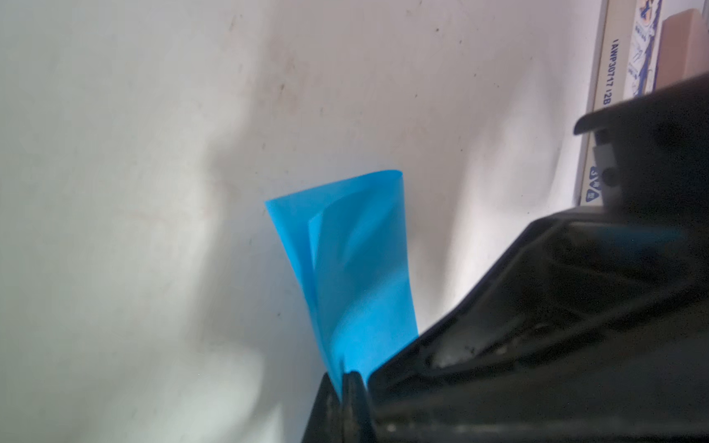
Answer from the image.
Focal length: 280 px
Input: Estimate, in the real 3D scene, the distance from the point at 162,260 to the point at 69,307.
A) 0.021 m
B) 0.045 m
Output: A
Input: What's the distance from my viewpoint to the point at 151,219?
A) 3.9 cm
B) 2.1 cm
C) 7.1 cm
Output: C
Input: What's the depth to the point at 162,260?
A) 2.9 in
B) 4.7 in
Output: A
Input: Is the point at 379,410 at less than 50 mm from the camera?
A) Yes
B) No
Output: B
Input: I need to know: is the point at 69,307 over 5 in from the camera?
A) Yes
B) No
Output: B
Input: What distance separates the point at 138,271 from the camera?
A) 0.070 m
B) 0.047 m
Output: A
